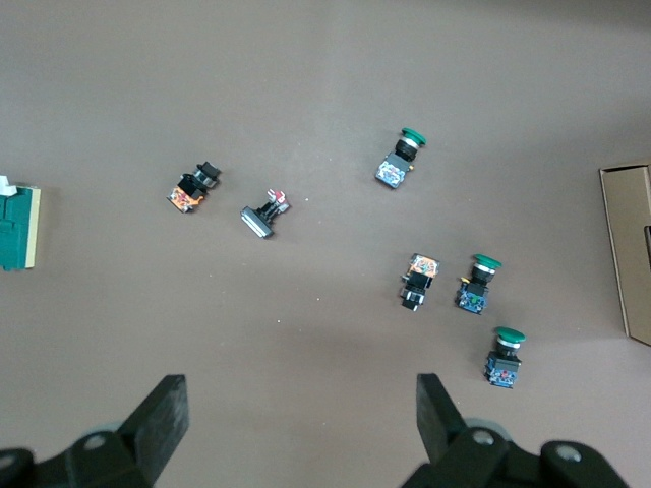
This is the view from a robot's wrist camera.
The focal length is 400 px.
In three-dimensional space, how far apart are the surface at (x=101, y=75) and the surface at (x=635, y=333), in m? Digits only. 0.845
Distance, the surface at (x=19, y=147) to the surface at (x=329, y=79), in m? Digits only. 0.475
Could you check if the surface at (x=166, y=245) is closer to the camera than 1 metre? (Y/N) Y
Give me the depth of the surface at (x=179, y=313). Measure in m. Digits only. 0.593
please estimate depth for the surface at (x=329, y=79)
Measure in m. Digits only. 0.554
